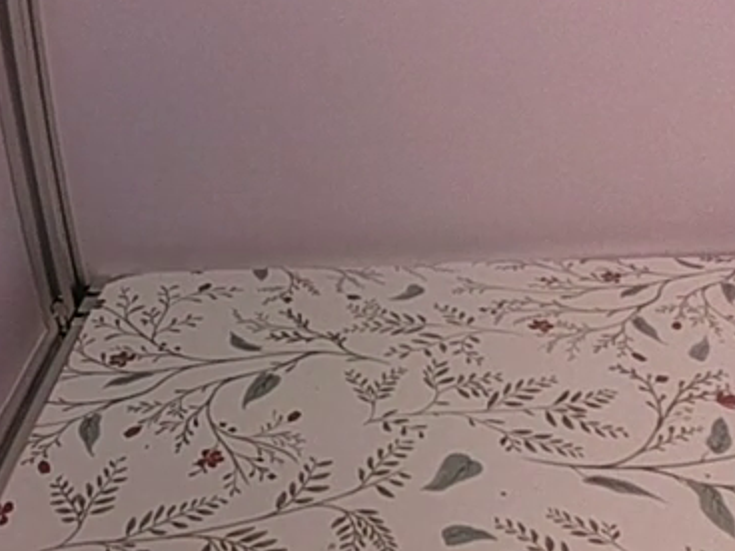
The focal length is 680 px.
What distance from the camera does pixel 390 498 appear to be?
0.990 feet

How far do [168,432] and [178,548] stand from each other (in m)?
0.08

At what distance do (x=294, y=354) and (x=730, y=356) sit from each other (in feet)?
0.90

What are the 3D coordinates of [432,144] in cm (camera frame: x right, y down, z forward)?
(4.7, -9.3, 47.9)

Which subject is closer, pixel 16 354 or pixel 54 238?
pixel 16 354

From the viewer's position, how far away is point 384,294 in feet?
1.51

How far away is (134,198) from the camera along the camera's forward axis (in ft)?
1.57

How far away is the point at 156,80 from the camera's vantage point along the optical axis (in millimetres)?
441

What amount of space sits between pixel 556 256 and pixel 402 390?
20.8 centimetres

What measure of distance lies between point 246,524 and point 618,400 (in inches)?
8.34

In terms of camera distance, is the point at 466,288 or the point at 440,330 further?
the point at 466,288

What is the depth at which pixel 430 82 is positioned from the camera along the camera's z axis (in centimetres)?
45.9

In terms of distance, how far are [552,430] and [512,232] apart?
0.21 m

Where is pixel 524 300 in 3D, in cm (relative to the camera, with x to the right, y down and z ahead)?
(10.6, 1.7, 45.3)

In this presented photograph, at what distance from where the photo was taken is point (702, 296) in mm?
458

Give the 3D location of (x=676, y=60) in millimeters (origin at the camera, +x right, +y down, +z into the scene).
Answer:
(236, -158, 463)

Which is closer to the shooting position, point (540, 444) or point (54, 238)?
point (540, 444)

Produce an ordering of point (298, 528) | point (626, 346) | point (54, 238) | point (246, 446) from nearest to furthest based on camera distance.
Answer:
1. point (298, 528)
2. point (246, 446)
3. point (626, 346)
4. point (54, 238)

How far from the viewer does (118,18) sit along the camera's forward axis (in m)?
0.42

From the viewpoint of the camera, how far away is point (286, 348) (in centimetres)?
40.4

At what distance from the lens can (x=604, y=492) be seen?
0.30 meters

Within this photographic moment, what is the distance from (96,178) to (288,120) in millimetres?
148

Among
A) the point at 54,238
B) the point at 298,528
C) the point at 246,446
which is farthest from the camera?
the point at 54,238
